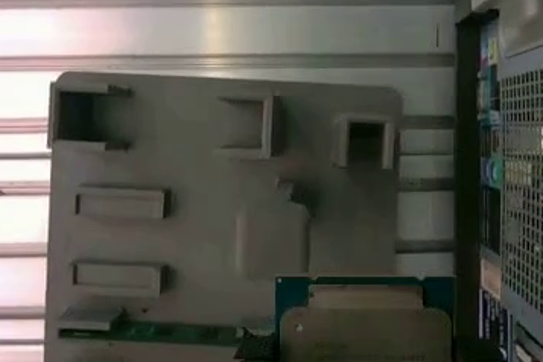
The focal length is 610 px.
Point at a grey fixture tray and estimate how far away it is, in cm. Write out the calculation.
Location: (200, 189)
Edges: (48, 237), (394, 244)
Size in pixels = √((394 − 48)² + (244 − 237)²) = 346 px
True size ≈ 21.6 cm
Depth = focal length × true size / size in pixels = 610 × 21.6 / 346 = 38.1 cm
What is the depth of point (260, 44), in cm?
38.3
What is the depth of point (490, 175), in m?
0.348
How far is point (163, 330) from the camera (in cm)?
36.6
